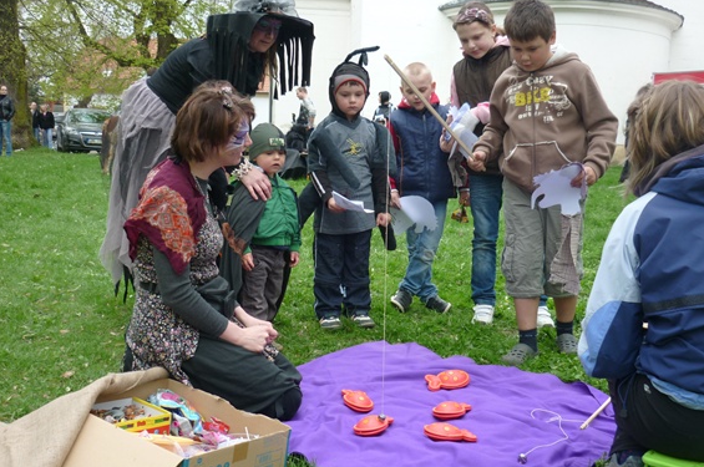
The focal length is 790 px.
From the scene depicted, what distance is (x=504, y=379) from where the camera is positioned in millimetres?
4161

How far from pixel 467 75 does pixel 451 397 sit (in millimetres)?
2353

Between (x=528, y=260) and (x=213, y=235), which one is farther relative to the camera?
(x=528, y=260)

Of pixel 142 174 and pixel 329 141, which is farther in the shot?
pixel 329 141

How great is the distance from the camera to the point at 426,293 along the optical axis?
5.74 m

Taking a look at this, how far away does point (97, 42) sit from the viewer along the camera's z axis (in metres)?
22.7

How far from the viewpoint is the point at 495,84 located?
478 cm

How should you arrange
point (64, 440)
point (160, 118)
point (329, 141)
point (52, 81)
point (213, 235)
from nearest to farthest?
point (64, 440)
point (213, 235)
point (160, 118)
point (329, 141)
point (52, 81)

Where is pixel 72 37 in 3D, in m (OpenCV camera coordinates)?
(-7.75, -5.43, 22.06)

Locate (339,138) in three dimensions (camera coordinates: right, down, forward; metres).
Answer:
(-0.08, -0.61, 5.11)

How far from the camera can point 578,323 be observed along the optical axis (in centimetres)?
543

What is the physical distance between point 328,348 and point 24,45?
19631 mm

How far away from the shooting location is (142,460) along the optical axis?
102 inches

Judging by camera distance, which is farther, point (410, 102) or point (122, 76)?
point (122, 76)

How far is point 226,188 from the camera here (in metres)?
3.90

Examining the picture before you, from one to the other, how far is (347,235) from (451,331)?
934 millimetres

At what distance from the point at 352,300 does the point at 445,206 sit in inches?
42.2

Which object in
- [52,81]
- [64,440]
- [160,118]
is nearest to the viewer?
[64,440]

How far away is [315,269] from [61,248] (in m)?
3.46

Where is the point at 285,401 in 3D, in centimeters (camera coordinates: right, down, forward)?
(-29, 75, 351)

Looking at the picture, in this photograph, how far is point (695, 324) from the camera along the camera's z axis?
247 centimetres

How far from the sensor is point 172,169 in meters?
3.26

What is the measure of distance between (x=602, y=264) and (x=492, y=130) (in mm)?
2120
